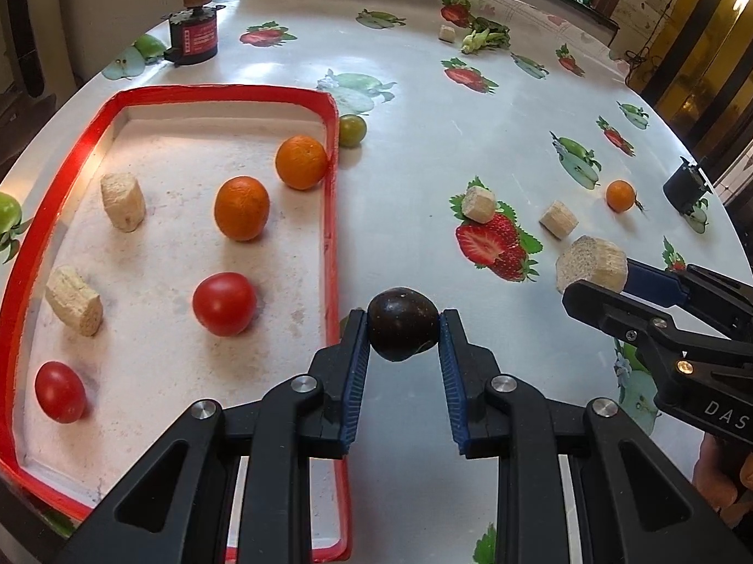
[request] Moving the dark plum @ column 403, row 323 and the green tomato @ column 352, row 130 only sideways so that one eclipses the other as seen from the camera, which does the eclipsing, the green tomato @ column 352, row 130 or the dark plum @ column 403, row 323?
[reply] the dark plum
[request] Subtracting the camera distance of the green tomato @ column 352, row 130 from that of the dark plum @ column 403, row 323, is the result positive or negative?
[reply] negative
